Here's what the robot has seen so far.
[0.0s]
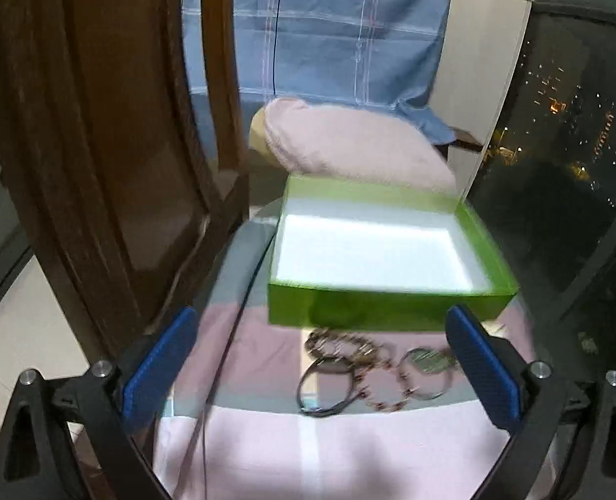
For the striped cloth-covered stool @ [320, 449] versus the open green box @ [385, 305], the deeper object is the open green box.
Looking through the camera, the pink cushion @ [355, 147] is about 507 mm away.
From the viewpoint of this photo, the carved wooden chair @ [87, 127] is 113 mm away.
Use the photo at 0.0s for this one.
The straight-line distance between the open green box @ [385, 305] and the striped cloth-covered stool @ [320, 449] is 150 mm.
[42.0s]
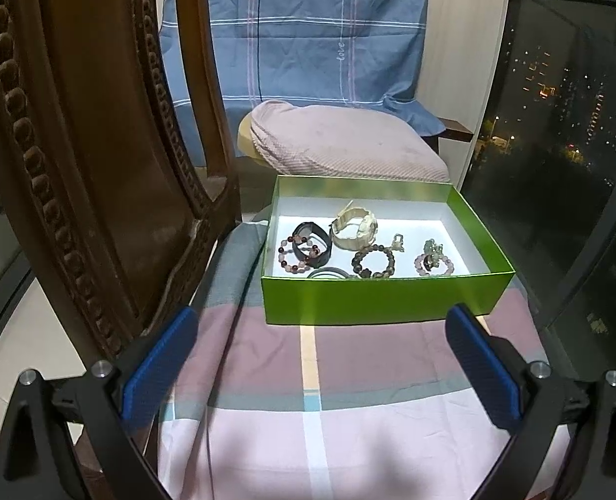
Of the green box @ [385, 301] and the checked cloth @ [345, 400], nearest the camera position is the checked cloth.
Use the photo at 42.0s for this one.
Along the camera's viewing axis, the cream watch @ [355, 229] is 430 mm out.
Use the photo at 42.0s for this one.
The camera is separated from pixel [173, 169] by 236 mm.
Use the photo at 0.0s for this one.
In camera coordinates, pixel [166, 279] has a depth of 212 mm.
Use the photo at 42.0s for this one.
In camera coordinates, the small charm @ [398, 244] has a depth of 408 mm.
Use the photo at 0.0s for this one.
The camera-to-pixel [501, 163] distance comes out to 1045 mm.
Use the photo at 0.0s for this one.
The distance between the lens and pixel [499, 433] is 226 mm.
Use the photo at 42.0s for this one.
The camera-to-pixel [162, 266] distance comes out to 219 mm.
